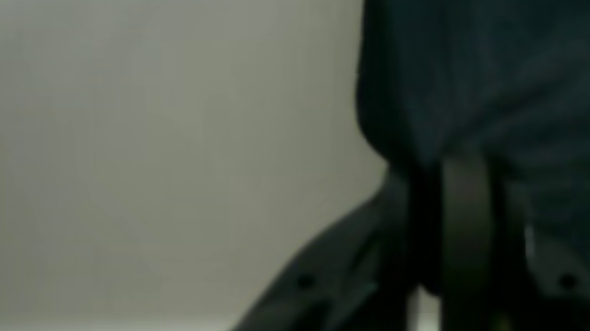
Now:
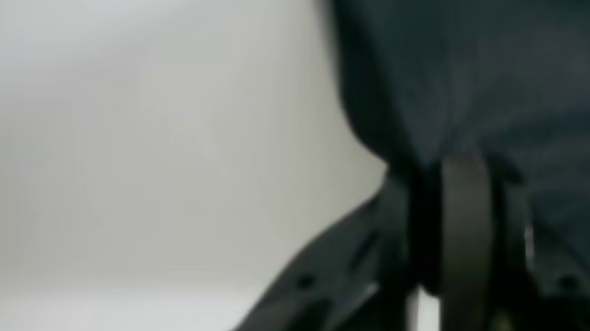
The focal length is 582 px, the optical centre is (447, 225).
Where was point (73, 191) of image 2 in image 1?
out of view
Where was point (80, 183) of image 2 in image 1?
out of view
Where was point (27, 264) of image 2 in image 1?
out of view
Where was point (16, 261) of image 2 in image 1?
out of view
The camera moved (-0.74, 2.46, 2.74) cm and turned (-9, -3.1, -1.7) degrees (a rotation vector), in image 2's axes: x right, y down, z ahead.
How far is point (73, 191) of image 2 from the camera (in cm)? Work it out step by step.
Same point in image 1: out of view, so can't triangulate
Depth ≈ 20.0 cm
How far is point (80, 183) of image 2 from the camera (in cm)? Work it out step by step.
Same point in image 1: out of view, so can't triangulate
Depth ≈ 20.0 cm
